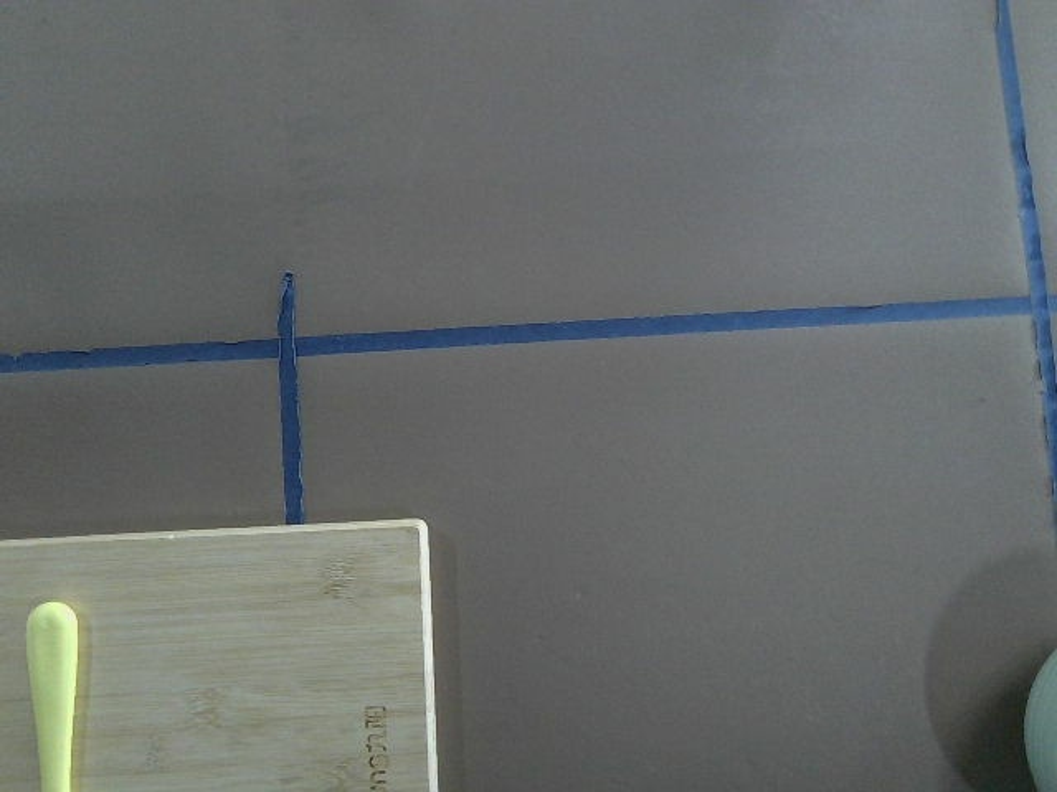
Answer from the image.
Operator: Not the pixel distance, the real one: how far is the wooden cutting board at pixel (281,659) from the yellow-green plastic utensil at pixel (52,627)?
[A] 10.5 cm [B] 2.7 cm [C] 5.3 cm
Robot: A
